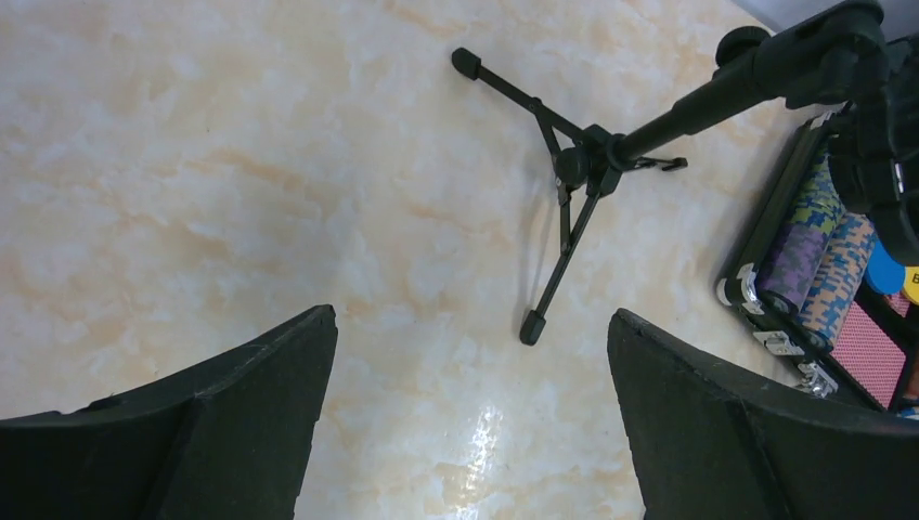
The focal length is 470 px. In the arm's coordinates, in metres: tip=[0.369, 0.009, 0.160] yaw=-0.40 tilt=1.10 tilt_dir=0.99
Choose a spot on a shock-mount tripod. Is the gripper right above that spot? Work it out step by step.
Shock-mount tripod: at (815, 64)
Going straight down, the gripper lands at: (383, 336)
Offset right in the picture ≈ 0.110 m
Offset up in the picture ≈ 0.089 m
Picture right, in the arm's axes = (cos(yaw), sin(yaw)) = (cos(-0.40), sin(-0.40)) = (0.921, -0.389)
Picture up, in the arm's axes = (-sin(yaw), cos(yaw)) = (0.389, 0.921)
Move = offset right * picture right + offset up * picture up = 0.110 * (0.921, -0.389) + 0.089 * (0.389, 0.921) = (0.136, 0.039) m
Target = tip + move = (0.369, 0.009) + (0.136, 0.039) = (0.505, 0.048) m
Distance to move = sqrt(0.136^2 + 0.039^2) = 0.141 m
Lined up (within 0.02 m)? 0.141 >= 0.02, so no
